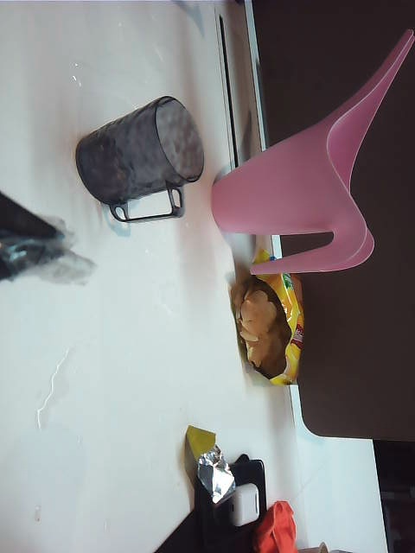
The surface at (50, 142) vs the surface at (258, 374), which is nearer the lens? The surface at (50, 142)
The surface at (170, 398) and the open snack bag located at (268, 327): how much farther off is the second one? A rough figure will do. 188 mm
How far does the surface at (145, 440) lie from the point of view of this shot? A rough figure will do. 400 mm
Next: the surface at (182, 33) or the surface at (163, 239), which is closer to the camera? The surface at (163, 239)
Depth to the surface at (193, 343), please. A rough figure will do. 502 mm
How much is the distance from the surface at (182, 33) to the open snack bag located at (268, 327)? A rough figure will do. 477 mm
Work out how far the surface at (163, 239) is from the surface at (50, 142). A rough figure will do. 171 mm
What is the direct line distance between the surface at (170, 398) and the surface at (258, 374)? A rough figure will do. 245 mm
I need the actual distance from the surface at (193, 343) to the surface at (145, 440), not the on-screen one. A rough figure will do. 138 mm
